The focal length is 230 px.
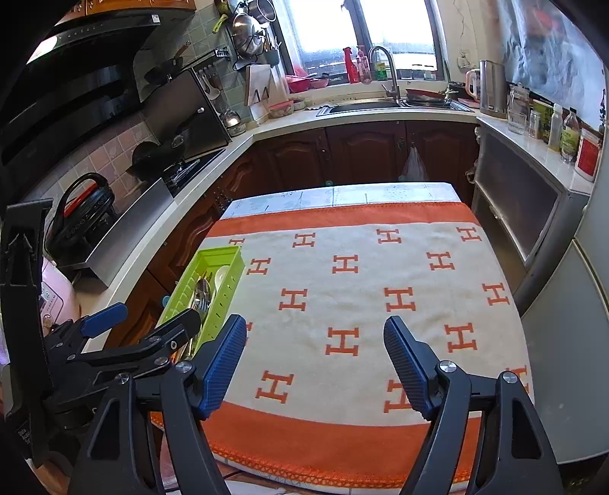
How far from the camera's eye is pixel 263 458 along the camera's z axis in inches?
8.58

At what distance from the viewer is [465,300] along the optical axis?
31.2 centimetres

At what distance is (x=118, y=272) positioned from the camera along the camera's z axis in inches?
16.83

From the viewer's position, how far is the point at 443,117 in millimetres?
772

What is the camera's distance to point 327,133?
3.131 feet

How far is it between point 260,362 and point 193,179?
27.41 inches

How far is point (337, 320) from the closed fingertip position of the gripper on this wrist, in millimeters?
228

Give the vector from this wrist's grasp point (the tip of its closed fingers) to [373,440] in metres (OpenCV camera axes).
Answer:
(0.069, 0.179, 0.085)

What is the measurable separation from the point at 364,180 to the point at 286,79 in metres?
0.90

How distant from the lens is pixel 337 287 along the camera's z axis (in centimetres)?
39.1

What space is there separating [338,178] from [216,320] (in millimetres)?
951

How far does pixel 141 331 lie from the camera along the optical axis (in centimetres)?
46.0

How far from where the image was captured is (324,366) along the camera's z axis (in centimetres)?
30.1

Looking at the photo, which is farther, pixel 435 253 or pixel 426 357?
pixel 435 253

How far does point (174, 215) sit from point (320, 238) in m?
0.43

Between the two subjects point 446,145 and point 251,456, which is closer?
point 251,456

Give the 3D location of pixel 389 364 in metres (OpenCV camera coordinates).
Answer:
(0.099, 0.138, 0.281)

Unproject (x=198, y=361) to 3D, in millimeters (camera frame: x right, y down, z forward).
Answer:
(-47, 41, 80)

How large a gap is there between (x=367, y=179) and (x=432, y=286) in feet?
2.86

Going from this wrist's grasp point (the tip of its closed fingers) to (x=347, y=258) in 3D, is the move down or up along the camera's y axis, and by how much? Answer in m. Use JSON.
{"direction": "up", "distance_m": 0.041}

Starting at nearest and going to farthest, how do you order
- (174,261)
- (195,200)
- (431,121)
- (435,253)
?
(435,253) < (174,261) < (195,200) < (431,121)

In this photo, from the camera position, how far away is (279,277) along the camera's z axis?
1.435 feet

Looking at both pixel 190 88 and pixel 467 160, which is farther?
pixel 467 160

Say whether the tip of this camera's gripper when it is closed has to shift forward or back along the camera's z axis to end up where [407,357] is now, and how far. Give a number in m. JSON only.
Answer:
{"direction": "back", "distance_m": 0.042}

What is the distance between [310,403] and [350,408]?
0.05 metres

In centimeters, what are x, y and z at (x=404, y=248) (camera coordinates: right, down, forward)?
(16.7, -2.5, 41.9)

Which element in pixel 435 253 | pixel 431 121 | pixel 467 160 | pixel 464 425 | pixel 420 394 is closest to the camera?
pixel 464 425
